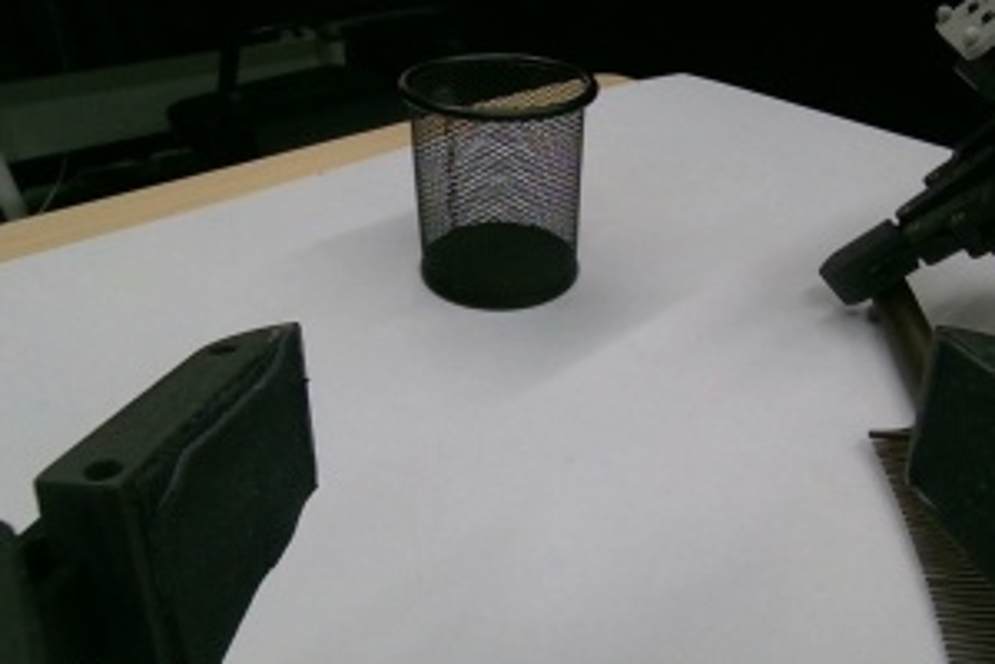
Prompt: How wide is the cup, so I know how far to open the claw (millimeters)? A rough figure will do. Just the number.
Response: 75

Prompt: How long is the cup please (millimeters)? A rough figure will do. Just the number.
Response: 127

Prompt: Where along the depth axis is the cup, counting from the camera (millimeters)? A rough figure will do. Just the number.
Response: 326

